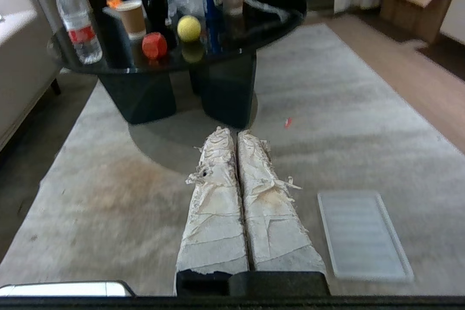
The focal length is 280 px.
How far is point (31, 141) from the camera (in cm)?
131.0
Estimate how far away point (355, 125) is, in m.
1.10
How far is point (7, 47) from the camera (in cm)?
113.4
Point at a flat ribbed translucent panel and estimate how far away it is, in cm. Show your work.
Position in the image: (364, 235)
Opposite edges: (327, 245), (395, 230)
Size in pixels = sqrt((395 - 327)^2 + (245 - 230)^2) = 70 px
Actual size ≈ 19.6 cm
Depth = focal length * actual size / size in pixels = 280 * 19.6 / 70 = 78.4 cm
